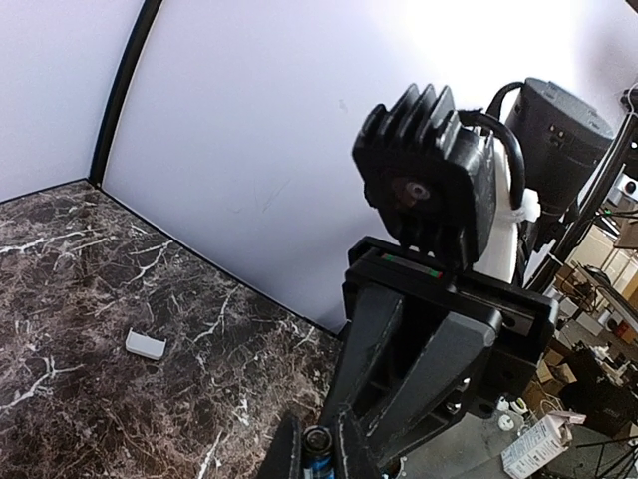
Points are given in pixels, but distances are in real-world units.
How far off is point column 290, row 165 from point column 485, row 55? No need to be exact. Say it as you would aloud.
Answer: Four hundred thirty-two millimetres
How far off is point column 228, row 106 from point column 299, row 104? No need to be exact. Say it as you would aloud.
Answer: One hundred fifty-two millimetres
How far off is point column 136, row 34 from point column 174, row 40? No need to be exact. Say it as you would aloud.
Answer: One hundred five millimetres
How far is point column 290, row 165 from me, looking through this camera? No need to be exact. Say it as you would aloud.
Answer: Six hundred sixty-two millimetres
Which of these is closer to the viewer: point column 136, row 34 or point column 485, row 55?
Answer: Point column 485, row 55
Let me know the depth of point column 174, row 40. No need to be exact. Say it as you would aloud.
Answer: Six hundred thirty-six millimetres
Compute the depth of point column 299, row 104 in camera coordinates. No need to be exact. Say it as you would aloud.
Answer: Six hundred nineteen millimetres
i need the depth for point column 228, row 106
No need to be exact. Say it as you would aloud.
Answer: Six hundred fifty-five millimetres
